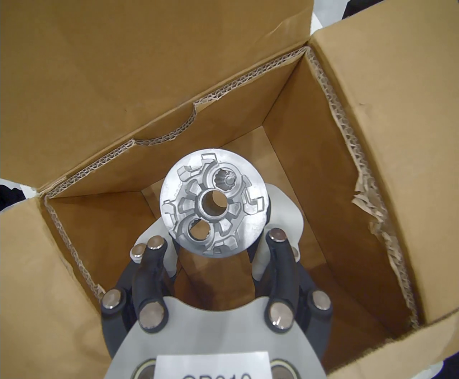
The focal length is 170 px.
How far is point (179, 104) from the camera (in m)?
0.116
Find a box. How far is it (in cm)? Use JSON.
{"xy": [346, 120], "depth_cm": 11.9}
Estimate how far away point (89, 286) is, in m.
0.131
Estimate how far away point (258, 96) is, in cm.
15.2
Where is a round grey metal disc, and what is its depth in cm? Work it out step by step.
Location: (201, 173)
Edge pixels: (161, 189), (266, 216)
Size in the image = √((266 − 161)² + (216 − 189)²) = 108 px
Actual size ≈ 5.7 cm
Distance from the camera = focal length × actual size ÷ size in the image = 170 × 5.7 ÷ 108 = 9.0 cm
